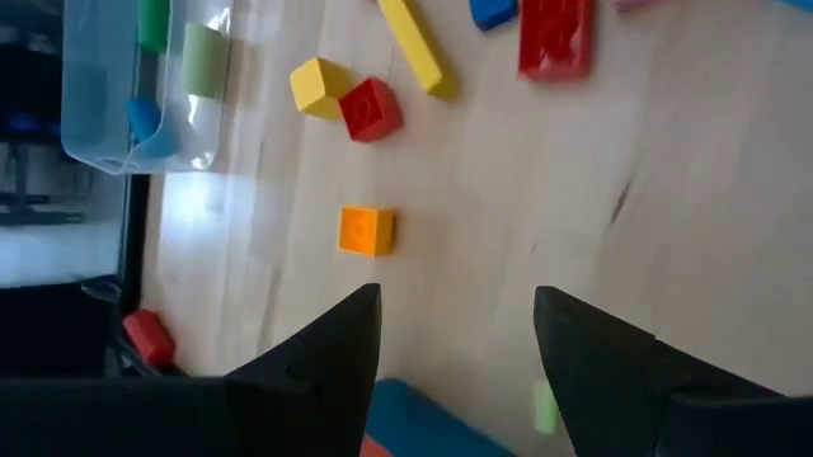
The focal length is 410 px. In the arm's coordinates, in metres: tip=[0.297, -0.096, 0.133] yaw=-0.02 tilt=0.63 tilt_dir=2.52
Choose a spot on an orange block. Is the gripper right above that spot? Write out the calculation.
Orange block: pixel (366, 229)
Going straight down, the gripper lands at: (560, 264)
Error right in the picture ≈ -0.120 m
Error up in the picture ≈ 0.021 m
Picture right, in the arm's axes = (cos(yaw), sin(yaw)) = (cos(-0.02), sin(-0.02)) = (1.000, -0.020)
Picture up, in the arm's axes = (-sin(yaw), cos(yaw)) = (0.020, 1.000)
Move = error right × picture right + error up × picture up = -0.120 × (1.000, -0.020) + 0.021 × (0.020, 1.000) = (-0.120, 0.023) m
New position = tip + move = (0.297, -0.096) + (-0.120, 0.023) = (0.177, -0.073) m
Length of the move = √((-0.120)² + 0.023²) = 0.122 m
Lined up (within 0.02 m)? 0.122 ≥ 0.02, so no
